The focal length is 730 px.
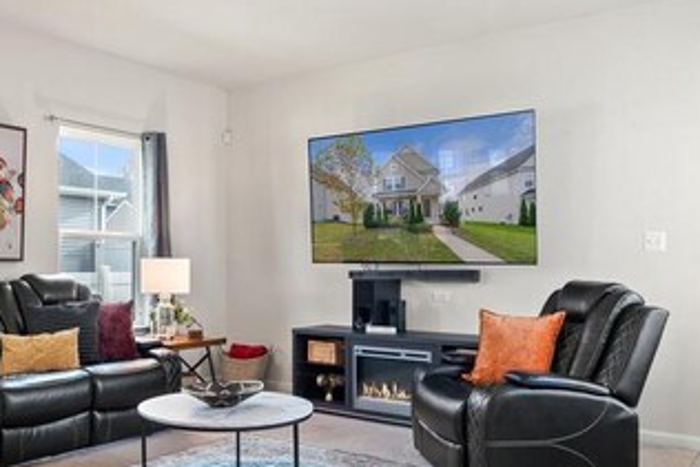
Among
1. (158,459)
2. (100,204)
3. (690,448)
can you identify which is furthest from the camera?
(100,204)

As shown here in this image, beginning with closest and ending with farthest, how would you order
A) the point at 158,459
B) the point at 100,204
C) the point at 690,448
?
the point at 158,459 < the point at 690,448 < the point at 100,204

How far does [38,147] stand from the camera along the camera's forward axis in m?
4.83

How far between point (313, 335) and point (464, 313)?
109cm

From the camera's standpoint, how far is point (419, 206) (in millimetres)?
5266

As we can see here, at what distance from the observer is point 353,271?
5710 millimetres

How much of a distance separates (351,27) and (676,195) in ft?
7.47

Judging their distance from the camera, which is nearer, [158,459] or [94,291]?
[158,459]

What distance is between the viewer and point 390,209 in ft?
17.6

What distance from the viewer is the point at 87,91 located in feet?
17.1

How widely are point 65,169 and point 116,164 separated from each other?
502 mm

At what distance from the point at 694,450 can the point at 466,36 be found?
9.94 ft

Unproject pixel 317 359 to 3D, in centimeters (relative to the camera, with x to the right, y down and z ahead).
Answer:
(-25, 94, 536)

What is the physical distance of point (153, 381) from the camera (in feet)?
14.0

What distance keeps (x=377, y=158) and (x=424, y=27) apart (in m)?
0.93

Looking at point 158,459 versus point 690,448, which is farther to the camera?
point 690,448

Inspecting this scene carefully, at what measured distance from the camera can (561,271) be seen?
5033 millimetres

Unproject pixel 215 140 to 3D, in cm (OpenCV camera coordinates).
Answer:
(-119, -81, 637)

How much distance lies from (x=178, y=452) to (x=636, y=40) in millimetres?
3718

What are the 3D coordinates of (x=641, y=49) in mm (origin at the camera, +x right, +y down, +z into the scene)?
(1742, -1107, 4850)

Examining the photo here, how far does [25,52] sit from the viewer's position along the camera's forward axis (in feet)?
15.7

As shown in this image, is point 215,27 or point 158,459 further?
point 215,27

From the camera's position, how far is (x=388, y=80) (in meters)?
5.73
